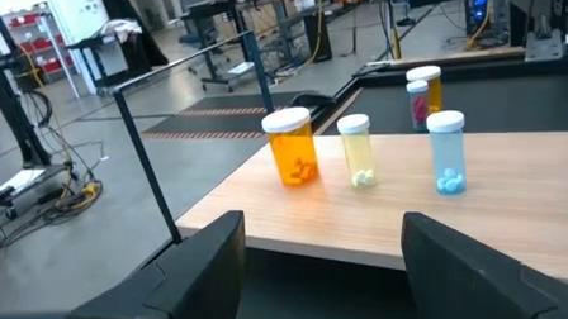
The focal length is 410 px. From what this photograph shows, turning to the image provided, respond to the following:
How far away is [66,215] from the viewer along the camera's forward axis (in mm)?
2142

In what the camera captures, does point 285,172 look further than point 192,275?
Yes

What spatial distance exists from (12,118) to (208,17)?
1610 millimetres

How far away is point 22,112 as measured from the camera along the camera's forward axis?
2.462 m

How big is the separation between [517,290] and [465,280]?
0.012 meters

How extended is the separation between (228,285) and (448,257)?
46mm

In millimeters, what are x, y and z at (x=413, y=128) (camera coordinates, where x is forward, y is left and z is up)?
(526, -167, 40)

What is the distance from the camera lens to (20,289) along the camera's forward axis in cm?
166.3

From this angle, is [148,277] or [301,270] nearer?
[148,277]

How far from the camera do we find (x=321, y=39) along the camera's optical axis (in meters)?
3.486

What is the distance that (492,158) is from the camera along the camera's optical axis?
0.346 m

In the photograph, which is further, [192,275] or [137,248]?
[137,248]

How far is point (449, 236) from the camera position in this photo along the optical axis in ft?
0.286

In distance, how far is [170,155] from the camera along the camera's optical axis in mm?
2533

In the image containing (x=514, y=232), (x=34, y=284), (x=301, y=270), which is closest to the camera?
(x=514, y=232)

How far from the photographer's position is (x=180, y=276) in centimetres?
7.0

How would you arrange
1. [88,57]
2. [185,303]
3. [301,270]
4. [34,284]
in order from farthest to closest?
[88,57] > [34,284] > [301,270] > [185,303]

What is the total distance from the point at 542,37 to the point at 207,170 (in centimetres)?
180.2

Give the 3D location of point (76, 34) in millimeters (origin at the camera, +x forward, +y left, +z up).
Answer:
(3142, 1594, 960)

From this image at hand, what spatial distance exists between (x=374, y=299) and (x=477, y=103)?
0.359 meters

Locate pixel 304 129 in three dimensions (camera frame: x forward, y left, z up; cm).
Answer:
(38.1, -1.9, 2.8)

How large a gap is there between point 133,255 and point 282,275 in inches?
59.41

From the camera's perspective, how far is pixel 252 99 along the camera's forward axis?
315.5 cm
